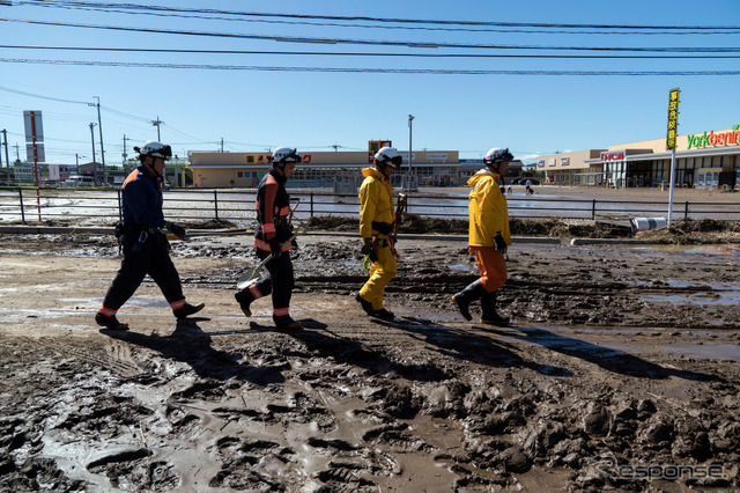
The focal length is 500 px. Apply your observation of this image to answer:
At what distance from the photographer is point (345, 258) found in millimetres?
9648

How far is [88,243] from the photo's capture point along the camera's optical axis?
38.3ft

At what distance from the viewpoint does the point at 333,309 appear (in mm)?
6039

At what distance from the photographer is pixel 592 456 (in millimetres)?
2822

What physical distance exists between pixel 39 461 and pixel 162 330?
237 cm

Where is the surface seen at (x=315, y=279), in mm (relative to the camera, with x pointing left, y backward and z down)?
(858, -7738, 515)

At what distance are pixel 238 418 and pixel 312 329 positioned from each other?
194cm

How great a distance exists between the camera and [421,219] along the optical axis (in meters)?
14.7

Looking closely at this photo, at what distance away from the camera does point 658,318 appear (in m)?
5.62

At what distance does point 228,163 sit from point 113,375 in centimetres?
6643

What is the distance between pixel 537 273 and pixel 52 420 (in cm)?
689

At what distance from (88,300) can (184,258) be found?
3451 millimetres

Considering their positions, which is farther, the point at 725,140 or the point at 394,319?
the point at 725,140

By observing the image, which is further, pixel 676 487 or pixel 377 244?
pixel 377 244

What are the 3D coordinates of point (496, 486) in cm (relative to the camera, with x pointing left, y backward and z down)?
(-66, -258, 125)

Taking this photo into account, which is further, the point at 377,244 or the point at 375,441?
the point at 377,244

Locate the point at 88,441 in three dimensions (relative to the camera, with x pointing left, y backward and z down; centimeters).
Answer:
(167, -294, 116)

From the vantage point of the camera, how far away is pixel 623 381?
379 cm

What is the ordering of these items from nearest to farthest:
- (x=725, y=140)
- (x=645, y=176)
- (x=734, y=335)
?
(x=734, y=335) < (x=725, y=140) < (x=645, y=176)

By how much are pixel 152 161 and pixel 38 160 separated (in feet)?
47.8

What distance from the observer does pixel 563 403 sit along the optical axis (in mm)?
3412

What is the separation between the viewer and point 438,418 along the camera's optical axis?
3279 millimetres

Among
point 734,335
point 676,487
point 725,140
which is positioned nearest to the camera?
point 676,487
